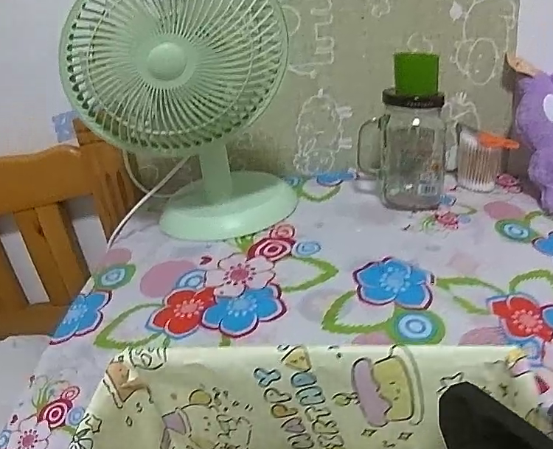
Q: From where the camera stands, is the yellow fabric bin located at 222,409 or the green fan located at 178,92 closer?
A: The yellow fabric bin
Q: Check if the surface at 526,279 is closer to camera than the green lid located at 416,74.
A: Yes
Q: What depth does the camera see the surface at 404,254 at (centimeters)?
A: Roughly 44.7 centimeters
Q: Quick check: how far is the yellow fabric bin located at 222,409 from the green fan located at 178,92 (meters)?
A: Roughly 0.294 meters
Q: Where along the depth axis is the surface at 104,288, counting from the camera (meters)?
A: Roughly 0.454 meters
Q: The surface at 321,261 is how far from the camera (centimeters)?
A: Roughly 44.8 centimeters
